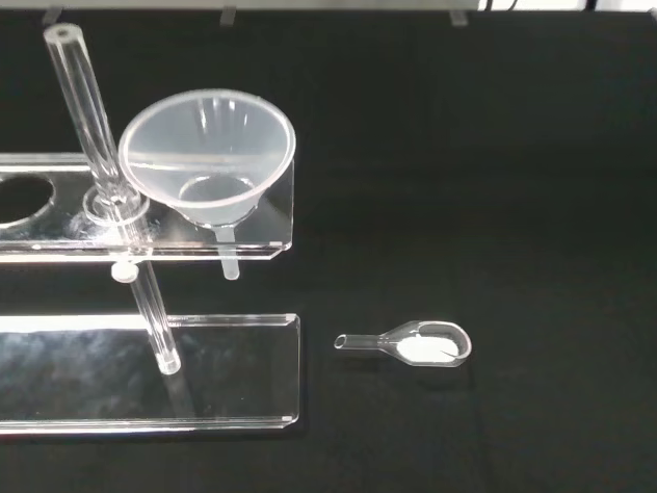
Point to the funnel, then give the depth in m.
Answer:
(210, 152), 0.365 meters
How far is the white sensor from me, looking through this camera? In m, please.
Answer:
no white sensor in view
